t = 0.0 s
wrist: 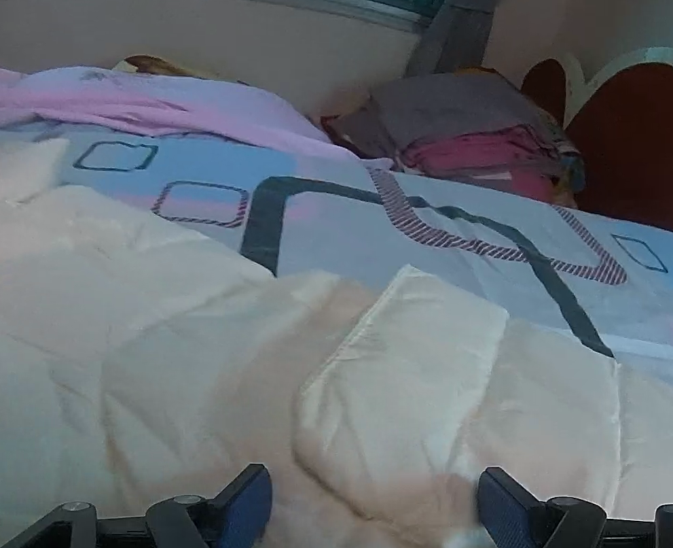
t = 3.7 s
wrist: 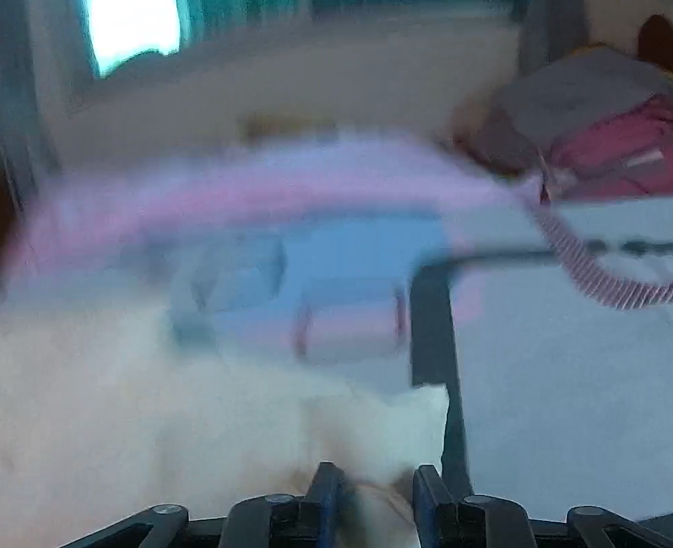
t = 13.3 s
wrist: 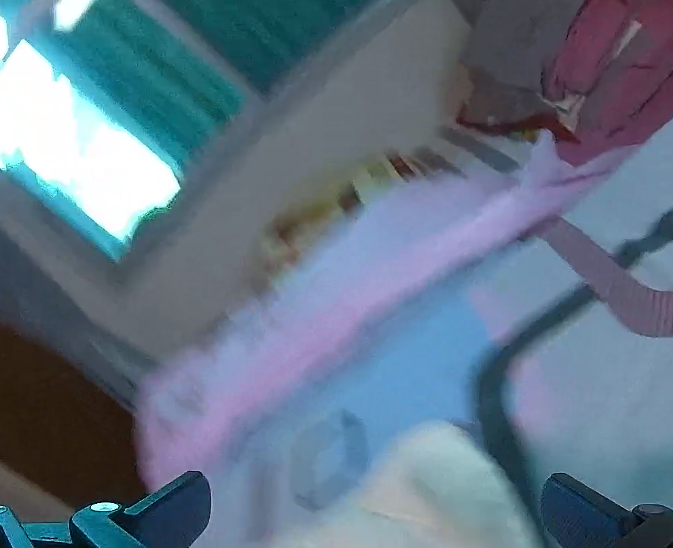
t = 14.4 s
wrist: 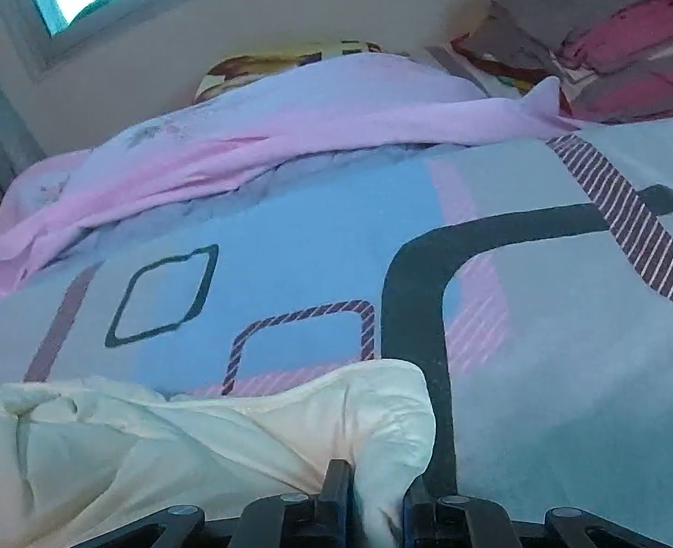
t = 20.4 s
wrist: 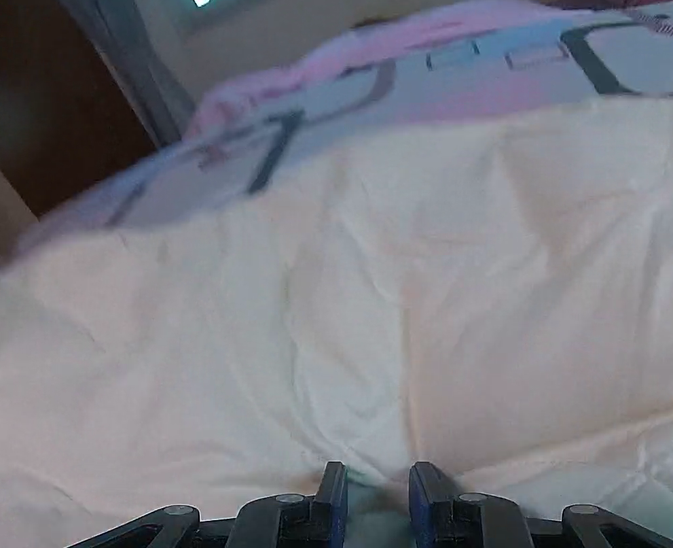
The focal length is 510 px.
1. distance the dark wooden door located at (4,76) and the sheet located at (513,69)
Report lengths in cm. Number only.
233.6
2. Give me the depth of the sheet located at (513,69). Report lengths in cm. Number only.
47.2
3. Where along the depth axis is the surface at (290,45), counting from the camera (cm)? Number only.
186.0
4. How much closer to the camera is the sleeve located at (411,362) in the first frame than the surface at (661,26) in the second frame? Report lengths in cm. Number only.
111.2
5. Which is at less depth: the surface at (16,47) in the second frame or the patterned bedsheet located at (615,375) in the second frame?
patterned bedsheet located at (615,375) in the second frame
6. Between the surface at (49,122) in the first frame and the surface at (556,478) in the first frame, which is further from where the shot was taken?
surface at (49,122) in the first frame
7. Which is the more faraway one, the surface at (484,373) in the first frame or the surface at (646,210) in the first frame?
surface at (646,210) in the first frame
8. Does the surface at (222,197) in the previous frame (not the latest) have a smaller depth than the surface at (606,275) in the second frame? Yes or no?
no
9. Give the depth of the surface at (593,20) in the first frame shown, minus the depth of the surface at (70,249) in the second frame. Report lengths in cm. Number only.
93.7
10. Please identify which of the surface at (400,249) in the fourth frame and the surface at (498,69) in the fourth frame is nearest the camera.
surface at (400,249) in the fourth frame
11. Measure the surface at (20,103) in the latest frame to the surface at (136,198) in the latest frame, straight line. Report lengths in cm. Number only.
194.2
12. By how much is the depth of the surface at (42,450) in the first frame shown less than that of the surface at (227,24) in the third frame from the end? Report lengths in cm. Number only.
138.2
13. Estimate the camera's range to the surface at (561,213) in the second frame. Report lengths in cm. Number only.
39.0
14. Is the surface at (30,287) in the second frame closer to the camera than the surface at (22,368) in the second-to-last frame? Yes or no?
no
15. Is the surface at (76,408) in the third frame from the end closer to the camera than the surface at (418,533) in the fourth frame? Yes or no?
no
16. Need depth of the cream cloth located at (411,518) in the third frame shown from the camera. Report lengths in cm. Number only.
27.3
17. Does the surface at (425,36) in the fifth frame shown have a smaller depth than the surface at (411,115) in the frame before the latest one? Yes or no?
no
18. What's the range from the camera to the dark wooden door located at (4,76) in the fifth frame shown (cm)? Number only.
186.8
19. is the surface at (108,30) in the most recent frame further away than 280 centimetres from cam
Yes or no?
no
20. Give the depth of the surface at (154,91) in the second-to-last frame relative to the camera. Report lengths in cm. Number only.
150.5
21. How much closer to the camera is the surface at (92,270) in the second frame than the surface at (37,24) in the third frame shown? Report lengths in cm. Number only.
100.1
